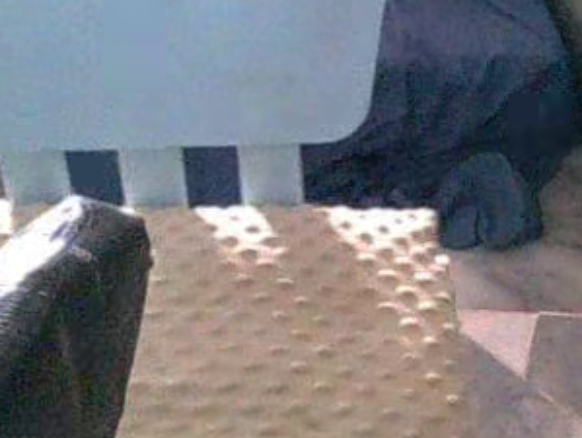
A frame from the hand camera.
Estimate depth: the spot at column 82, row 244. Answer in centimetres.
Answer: It's 8.6 centimetres away.
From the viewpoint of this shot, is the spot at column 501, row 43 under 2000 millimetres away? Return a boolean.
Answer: True
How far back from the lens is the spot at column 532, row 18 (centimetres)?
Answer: Somewhere near 110.8 centimetres.
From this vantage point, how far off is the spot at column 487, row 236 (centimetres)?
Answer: Its depth is about 110.6 centimetres.
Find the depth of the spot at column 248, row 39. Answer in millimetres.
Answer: It's roughly 551 millimetres from the lens.
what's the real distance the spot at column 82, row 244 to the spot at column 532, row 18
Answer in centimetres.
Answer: It's about 112.8 centimetres.
